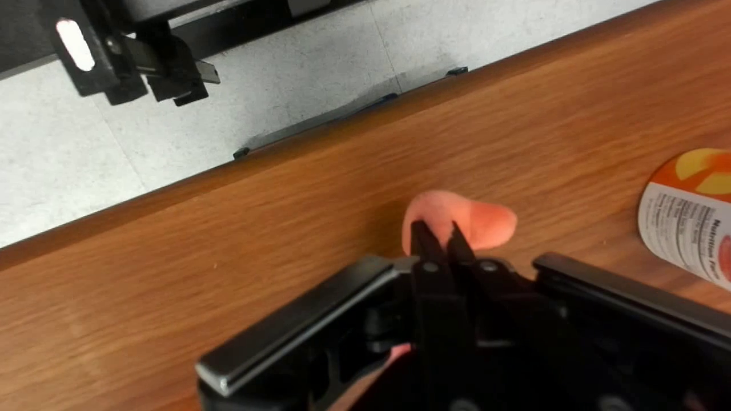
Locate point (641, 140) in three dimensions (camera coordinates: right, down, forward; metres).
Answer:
(0.140, -0.034, 0.214)

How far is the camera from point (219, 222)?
0.199 m

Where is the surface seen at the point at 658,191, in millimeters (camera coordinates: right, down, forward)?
(148, -8, 213)

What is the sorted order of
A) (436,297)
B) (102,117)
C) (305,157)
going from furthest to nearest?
(102,117), (305,157), (436,297)

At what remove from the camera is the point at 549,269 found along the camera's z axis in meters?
0.124

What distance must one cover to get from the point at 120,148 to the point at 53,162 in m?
0.155

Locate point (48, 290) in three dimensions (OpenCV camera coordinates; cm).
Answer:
(-15.1, 3.9, 19.9)

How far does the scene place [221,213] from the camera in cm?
19.8

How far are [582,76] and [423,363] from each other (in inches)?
6.92

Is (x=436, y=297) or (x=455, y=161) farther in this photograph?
(x=455, y=161)

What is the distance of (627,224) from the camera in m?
0.227

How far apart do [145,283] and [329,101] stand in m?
0.841

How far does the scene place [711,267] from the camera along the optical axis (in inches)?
7.35

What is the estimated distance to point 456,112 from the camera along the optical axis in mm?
199

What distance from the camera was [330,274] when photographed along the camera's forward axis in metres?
0.214

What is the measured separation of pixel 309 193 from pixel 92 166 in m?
0.997

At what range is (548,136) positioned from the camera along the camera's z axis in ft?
0.681

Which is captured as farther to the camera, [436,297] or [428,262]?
[428,262]

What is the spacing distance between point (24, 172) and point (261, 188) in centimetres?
107.0

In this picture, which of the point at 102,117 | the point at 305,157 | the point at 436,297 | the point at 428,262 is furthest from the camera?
the point at 102,117

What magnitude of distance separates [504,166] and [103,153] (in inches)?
40.62

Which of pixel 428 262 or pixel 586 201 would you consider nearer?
pixel 428 262

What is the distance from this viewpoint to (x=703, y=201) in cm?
19.1
